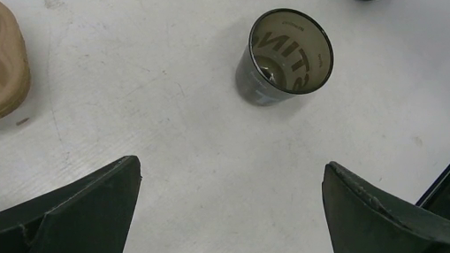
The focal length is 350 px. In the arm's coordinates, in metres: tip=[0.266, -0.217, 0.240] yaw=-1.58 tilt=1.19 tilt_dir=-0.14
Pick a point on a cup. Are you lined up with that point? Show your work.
Cup: at (287, 60)
Spot straight below the gripper: (168, 201)
Error right in the image ~ 0.120 m
Error up in the image ~ 0.160 m
Image right, in the arm's axes = (cos(yaw), sin(yaw)) = (cos(-1.58), sin(-1.58)) = (-0.009, -1.000)
Image up, in the arm's axes = (-sin(yaw), cos(yaw)) = (1.000, -0.009)
Move = error right * image right + error up * image up = 0.120 * (-0.009, -1.000) + 0.160 * (1.000, -0.009) = (0.159, -0.121) m
New position = tip + move = (0.266, -0.217) + (0.159, -0.121) = (0.425, -0.338) m
Distance to move = sqrt(0.159**2 + (-0.121)**2) = 0.200 m
Lined up (within 0.02 m)? 0.200 >= 0.02, so no
